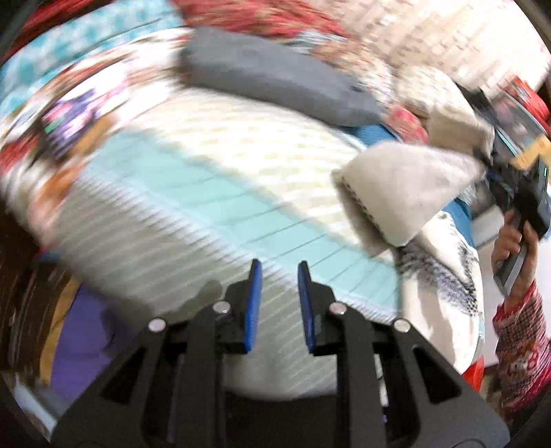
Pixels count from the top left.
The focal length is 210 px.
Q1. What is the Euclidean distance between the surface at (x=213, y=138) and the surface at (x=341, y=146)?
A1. ~10.9 inches.

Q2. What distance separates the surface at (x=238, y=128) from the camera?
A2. ~11.7 inches.

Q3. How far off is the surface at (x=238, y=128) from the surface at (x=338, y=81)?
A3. ~12.7 inches.

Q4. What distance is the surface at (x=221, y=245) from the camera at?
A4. ~7.7 inches.

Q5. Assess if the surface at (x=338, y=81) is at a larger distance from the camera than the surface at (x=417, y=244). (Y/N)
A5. Y.

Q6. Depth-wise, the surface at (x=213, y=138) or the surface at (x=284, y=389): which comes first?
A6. The surface at (x=284, y=389).

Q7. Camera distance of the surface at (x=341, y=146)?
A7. ~16.6 inches.

